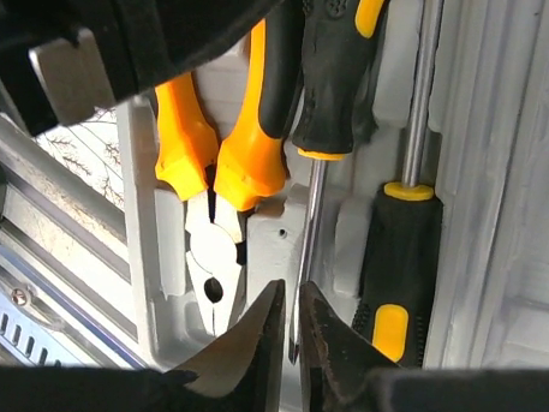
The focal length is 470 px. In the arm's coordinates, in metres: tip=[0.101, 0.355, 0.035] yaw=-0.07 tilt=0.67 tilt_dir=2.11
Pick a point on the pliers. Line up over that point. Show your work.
Pliers: at (248, 162)
Going straight down, the gripper lands at: (305, 279)
Error right in the image ≈ -0.018 m
Error up in the image ≈ 0.039 m
Image right, in the arm's axes = (cos(yaw), sin(yaw)) = (cos(-0.07), sin(-0.07)) = (0.998, -0.070)
Image up, in the arm's axes = (-sin(yaw), cos(yaw)) = (0.070, 0.998)
Move = error right * image right + error up * image up = -0.018 * (0.998, -0.070) + 0.039 * (0.070, 0.998) = (-0.015, 0.040) m
New position = tip + move = (0.101, 0.355) + (-0.015, 0.040) = (0.086, 0.395) m
Length of the move = sqrt((-0.015)^2 + 0.040^2) = 0.043 m
Lined up before the move (within 0.02 m)? 0.043 >= 0.02, so no
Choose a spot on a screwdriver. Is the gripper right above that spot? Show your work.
Screwdriver: at (400, 267)
Going straight down, the gripper lands at: (305, 279)
Error right in the image ≈ 0.032 m
Error up in the image ≈ 0.010 m
Image right, in the arm's axes = (cos(yaw), sin(yaw)) = (cos(-0.07), sin(-0.07)) = (0.998, -0.070)
Image up, in the arm's axes = (-sin(yaw), cos(yaw)) = (0.070, 0.998)
Move = error right * image right + error up * image up = 0.032 * (0.998, -0.070) + 0.010 * (0.070, 0.998) = (0.033, 0.008) m
New position = tip + move = (0.101, 0.355) + (0.033, 0.008) = (0.134, 0.363) m
Length of the move = sqrt(0.033^2 + 0.008^2) = 0.034 m
Lined up (within 0.02 m)? 0.034 >= 0.02, so no
